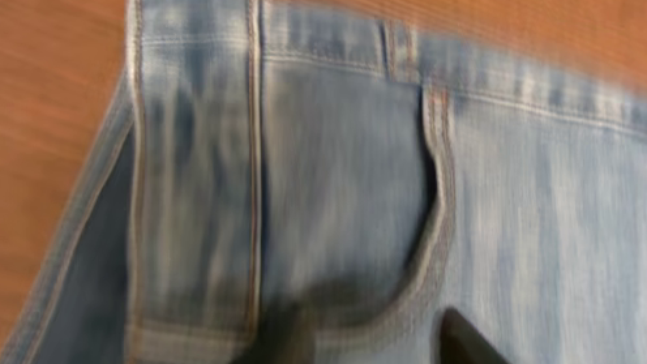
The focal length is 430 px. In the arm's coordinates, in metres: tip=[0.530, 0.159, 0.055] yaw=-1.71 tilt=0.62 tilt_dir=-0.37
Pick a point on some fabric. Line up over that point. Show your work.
Fabric: at (393, 175)
Spot straight below the gripper: (347, 290)
Error right in the picture ≈ 0.017 m
Error up in the picture ≈ 0.041 m
Picture right, in the arm's axes = (cos(yaw), sin(yaw)) = (cos(-1.71), sin(-1.71)) = (-0.139, -0.990)
Picture up, in the arm's axes = (-sin(yaw), cos(yaw)) = (0.990, -0.139)
Move = error right · picture right + error up · picture up = 0.017 · (-0.139, -0.990) + 0.041 · (0.990, -0.139) = (0.038, -0.023) m
Target = tip + move = (0.530, 0.159) + (0.038, -0.023) = (0.568, 0.136) m
Distance to move = √(0.038² + (-0.023)²) = 0.044 m
Lined up to begin with (within 0.02 m)? 0.044 ≥ 0.02, so no
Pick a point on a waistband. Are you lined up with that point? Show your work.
Waistband: at (312, 45)
Spot straight below the gripper: (347, 290)
Error right in the picture ≈ -0.014 m
Error up in the picture ≈ 0.088 m
Picture right, in the arm's axes = (cos(yaw), sin(yaw)) = (cos(-1.71), sin(-1.71)) = (-0.139, -0.990)
Picture up, in the arm's axes = (-sin(yaw), cos(yaw)) = (0.990, -0.139)
Move = error right · picture right + error up · picture up = -0.014 · (-0.139, -0.990) + 0.088 · (0.990, -0.139) = (0.089, 0.002) m
Target = tip + move = (0.530, 0.159) + (0.089, 0.002) = (0.619, 0.161) m
Distance to move = √(0.089² + 0.002²) = 0.089 m
Lined up (within 0.02 m)? 0.089 ≥ 0.02, so no
